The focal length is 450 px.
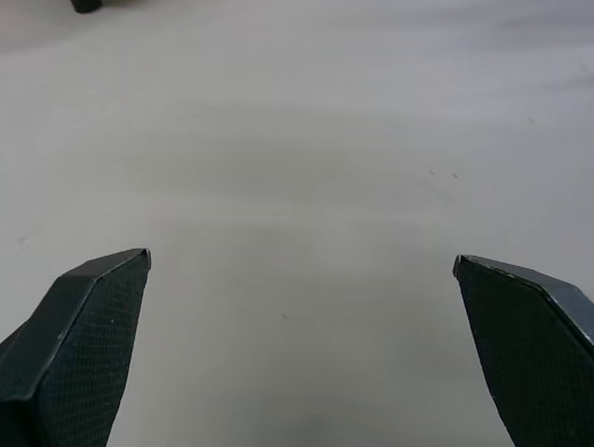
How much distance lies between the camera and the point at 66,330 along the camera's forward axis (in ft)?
0.20

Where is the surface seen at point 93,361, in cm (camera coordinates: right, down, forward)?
(-3.1, 2.1, 6.7)

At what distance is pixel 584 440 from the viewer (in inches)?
2.48

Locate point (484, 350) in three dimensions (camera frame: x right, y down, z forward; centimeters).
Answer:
(3.7, 2.5, 8.9)

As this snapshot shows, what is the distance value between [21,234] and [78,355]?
116mm

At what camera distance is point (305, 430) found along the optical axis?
0.335ft

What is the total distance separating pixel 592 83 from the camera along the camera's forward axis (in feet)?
0.77

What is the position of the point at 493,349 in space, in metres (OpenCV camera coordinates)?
(0.037, 0.024, 0.085)

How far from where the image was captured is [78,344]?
63 mm

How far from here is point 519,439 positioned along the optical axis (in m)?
0.08

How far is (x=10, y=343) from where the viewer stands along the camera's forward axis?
0.06m

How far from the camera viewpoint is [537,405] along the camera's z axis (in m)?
0.07

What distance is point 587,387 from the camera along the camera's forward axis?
63mm
